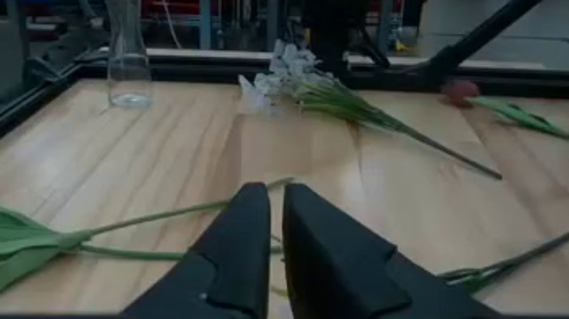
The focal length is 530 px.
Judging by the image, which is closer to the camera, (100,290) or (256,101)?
(100,290)

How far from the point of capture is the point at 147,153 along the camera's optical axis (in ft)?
1.767

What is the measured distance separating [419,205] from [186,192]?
20.3 centimetres

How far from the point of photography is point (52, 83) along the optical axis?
0.676 metres

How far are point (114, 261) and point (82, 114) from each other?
1.020ft

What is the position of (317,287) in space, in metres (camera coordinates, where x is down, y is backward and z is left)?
(0.019, -0.082, -0.005)

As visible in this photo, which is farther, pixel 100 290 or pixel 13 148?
pixel 13 148

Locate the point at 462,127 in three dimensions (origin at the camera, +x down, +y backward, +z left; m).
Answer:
(-0.039, -0.639, -0.206)

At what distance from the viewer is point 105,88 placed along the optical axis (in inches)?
28.15

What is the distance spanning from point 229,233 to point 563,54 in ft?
15.111

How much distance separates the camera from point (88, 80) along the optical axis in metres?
0.750

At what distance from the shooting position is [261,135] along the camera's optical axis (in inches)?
23.43

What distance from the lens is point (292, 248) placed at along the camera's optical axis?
0.313ft

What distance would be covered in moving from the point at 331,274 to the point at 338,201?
0.399 m

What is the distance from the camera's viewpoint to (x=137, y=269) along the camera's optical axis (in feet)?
1.220

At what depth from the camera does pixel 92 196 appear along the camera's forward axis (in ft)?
1.504

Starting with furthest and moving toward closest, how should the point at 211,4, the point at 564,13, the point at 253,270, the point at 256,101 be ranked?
the point at 564,13, the point at 211,4, the point at 256,101, the point at 253,270
